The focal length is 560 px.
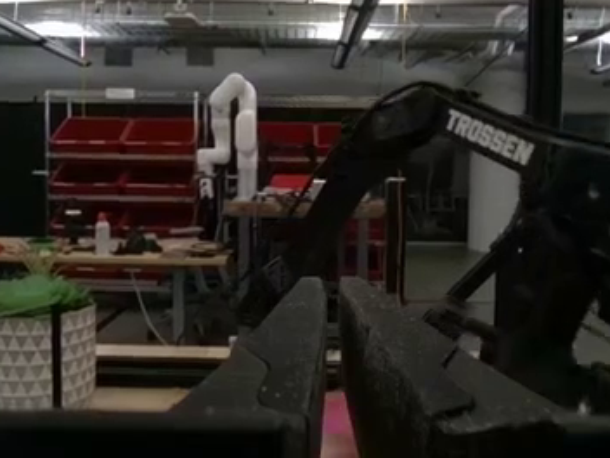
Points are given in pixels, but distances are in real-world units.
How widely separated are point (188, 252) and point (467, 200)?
2712mm

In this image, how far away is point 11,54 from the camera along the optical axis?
4.738 metres

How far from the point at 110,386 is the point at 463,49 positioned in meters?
4.923

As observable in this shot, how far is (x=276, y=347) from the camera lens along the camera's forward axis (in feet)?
0.244

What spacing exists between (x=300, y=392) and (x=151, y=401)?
704 mm

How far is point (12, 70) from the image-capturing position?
4.745 metres

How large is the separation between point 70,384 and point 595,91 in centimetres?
511.4

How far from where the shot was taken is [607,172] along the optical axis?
1.410ft

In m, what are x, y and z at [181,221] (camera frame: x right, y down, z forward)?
(-0.798, -0.052, 3.588)

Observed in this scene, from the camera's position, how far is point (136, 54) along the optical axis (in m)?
4.863

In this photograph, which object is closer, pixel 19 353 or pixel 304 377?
pixel 304 377

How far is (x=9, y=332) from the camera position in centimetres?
63.4

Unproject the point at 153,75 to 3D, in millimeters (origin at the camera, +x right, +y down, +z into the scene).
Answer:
(-1343, -1356, 4875)

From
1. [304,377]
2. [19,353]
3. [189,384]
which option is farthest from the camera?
[189,384]

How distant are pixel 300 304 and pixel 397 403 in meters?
0.024

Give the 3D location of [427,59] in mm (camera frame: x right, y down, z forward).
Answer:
(1099, -1528, 5041)

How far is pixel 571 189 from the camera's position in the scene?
17.52 inches

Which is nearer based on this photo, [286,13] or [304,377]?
[304,377]

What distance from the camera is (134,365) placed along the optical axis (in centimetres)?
81.4

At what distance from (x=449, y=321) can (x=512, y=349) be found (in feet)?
0.231

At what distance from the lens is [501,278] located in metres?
0.784

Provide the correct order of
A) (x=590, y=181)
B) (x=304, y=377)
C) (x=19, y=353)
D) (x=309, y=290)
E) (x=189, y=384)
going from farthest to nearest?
1. (x=189, y=384)
2. (x=19, y=353)
3. (x=590, y=181)
4. (x=309, y=290)
5. (x=304, y=377)

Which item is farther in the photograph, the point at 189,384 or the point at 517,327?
the point at 189,384
